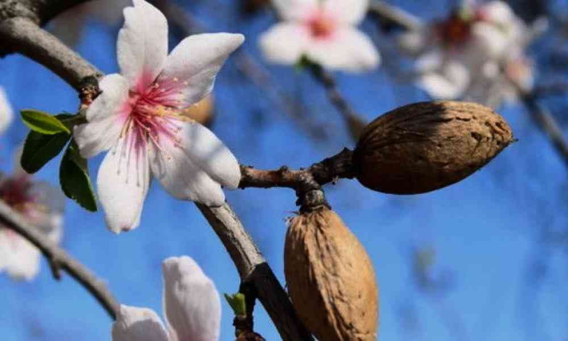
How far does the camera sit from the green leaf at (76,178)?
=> 30.2 cm.
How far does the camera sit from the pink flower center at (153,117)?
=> 32.0 cm.
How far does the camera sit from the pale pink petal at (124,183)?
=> 30.2 cm.
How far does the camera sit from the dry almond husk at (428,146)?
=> 29.1 cm.
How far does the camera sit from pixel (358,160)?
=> 29.8 cm.
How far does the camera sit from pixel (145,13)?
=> 30.4 cm.
